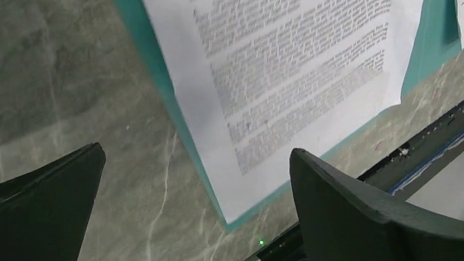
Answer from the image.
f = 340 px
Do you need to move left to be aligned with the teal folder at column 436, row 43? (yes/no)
no
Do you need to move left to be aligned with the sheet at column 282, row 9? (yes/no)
no
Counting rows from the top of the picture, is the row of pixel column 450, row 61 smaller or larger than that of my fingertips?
smaller
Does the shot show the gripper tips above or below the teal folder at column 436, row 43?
below
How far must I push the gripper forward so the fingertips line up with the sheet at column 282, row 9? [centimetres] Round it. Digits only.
10
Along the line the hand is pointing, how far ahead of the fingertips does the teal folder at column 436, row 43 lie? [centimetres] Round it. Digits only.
19
